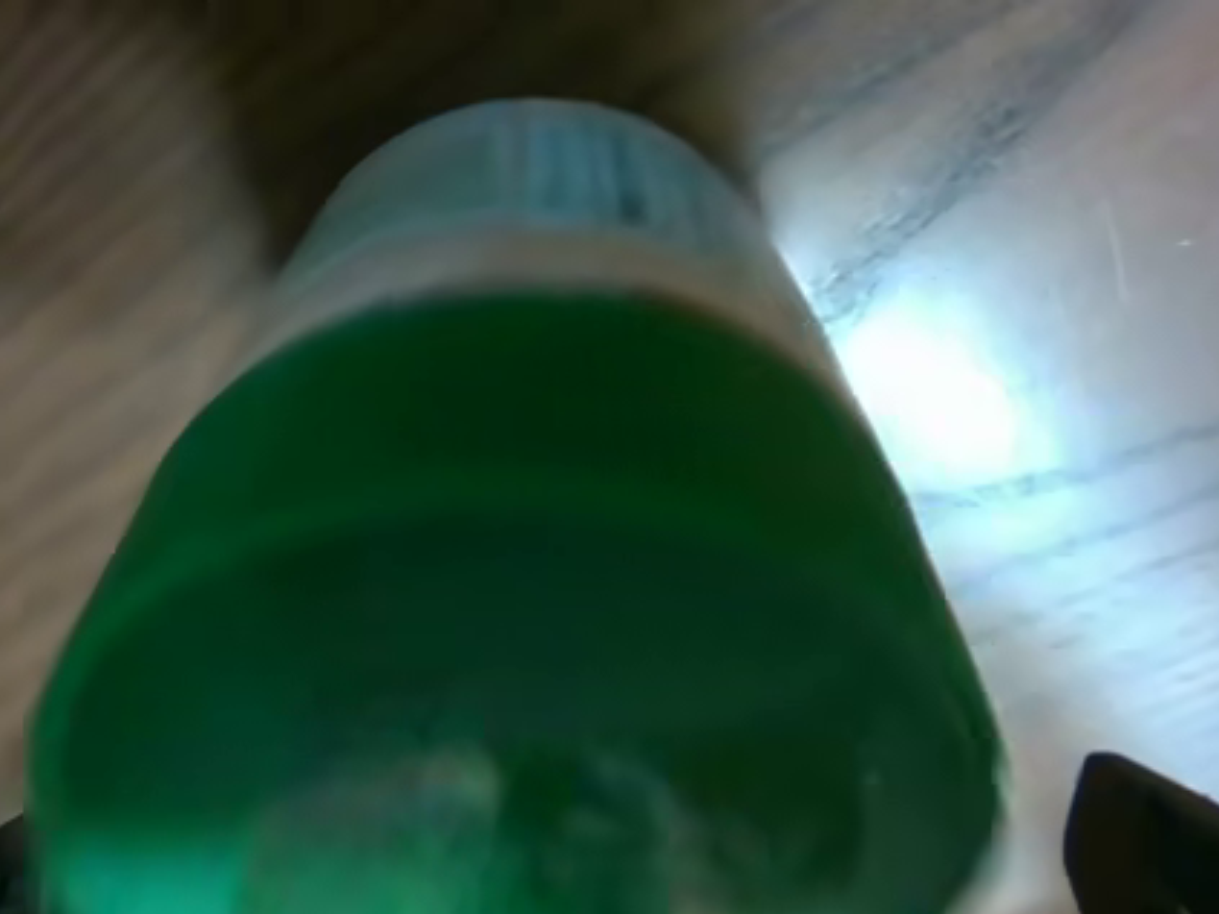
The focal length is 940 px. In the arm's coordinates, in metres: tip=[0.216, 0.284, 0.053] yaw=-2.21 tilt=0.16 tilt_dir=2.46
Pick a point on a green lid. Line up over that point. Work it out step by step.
Green lid: pixel (413, 834)
Where the gripper would land: (573, 505)
Gap right in the picture ≈ -0.010 m
Gap up in the picture ≈ 0.027 m (as if seen from straight overhead; perspective puts the point's pixel below the landing spot)
Picture right, in the arm's axes = (cos(yaw), sin(yaw)) = (cos(-2.21), sin(-2.21)) = (-0.597, -0.803)
Picture up, in the arm's axes = (-sin(yaw), cos(yaw)) = (0.803, -0.597)
Move = gap right * picture right + gap up * picture up = -0.010 * (-0.597, -0.803) + 0.027 * (0.803, -0.597) = (0.028, -0.008) m
Goal = tip + move = (0.216, 0.284) + (0.028, -0.008) = (0.244, 0.276) m
Length of the move = sqrt(0.028^2 + (-0.008)^2) = 0.029 m
Already lined up (within 0.02 m)? 0.029 >= 0.02, so no
